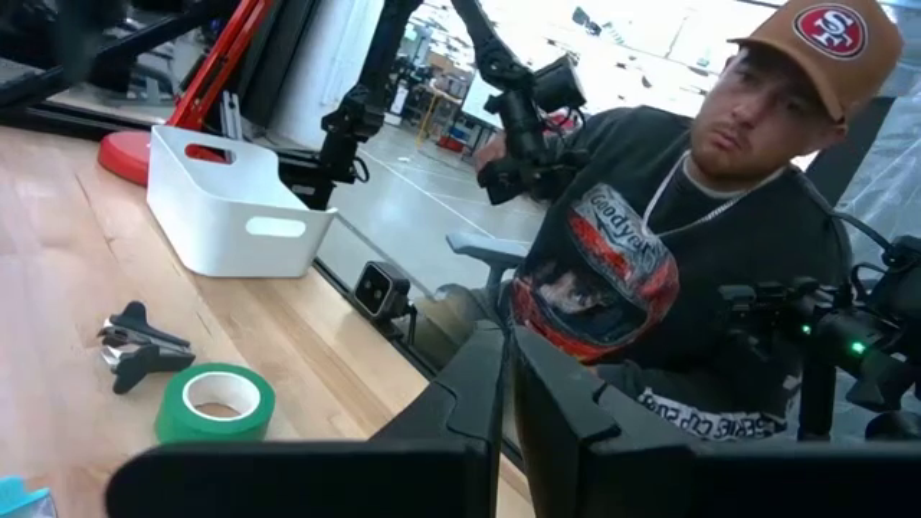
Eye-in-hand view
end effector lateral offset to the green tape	16.6 cm left.
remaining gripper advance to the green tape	15.6 cm.
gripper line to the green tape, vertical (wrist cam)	11.8 cm down.
